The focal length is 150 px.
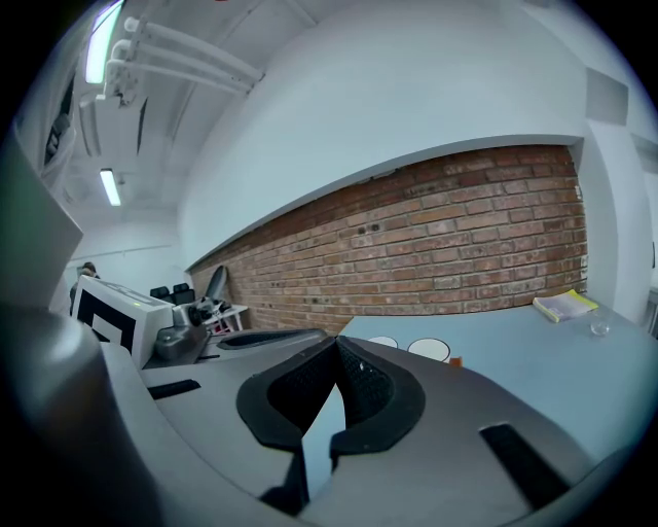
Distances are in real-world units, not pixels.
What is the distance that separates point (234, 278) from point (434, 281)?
1767 mm

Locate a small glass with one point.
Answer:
(598, 327)

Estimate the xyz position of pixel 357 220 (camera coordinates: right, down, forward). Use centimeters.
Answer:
(10.7, -20.3, 73.4)

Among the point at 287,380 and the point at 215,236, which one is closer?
the point at 287,380

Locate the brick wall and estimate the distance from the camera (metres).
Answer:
(463,242), 0.517 metres

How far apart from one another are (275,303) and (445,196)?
1281mm

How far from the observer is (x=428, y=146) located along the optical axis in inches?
16.30

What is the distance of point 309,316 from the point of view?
995mm

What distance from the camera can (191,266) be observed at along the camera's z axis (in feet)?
7.60

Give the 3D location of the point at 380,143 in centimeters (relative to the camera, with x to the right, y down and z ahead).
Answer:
(17.3, -45.1, 49.2)

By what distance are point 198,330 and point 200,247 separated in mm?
2376

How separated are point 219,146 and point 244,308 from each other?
1.71 metres

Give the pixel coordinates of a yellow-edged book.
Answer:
[563,305]

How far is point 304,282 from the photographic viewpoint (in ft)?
3.18

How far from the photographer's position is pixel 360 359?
0.08 meters

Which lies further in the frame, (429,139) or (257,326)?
(257,326)

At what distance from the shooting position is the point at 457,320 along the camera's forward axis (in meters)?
0.52

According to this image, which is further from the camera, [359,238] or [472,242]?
[359,238]

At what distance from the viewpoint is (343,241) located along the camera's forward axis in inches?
31.01

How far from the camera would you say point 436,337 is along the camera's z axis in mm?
477
